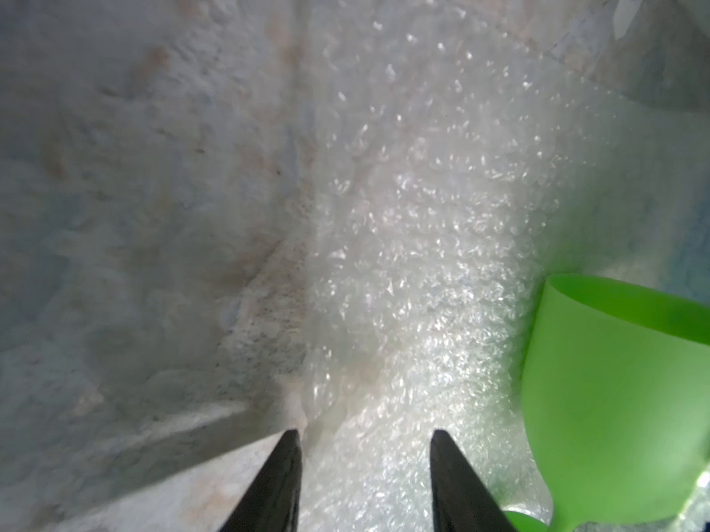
Now find how far the point at (99, 367) is from the wrap at (404, 231).
a: 9.2 cm
b: 5.9 cm
c: 3.8 cm
d: 2.5 cm
a: 9.2 cm
Now find how far the point at (261, 435) is from the point at (160, 512).
a: 6.4 cm
b: 3.5 cm
b: 3.5 cm
Now find how far the point at (409, 344) is from the point at (139, 440).
a: 9.1 cm
b: 15.3 cm
a: 9.1 cm
Now find how far the point at (505, 369) is from the point at (98, 424).
a: 8.8 cm
b: 32.4 cm
c: 62.4 cm
d: 16.9 cm
d: 16.9 cm
Checking: how far is the wrap at (404, 231) from my camera right now?
a: 27.3 cm
b: 16.7 cm
c: 44.6 cm
d: 10.3 cm
d: 10.3 cm
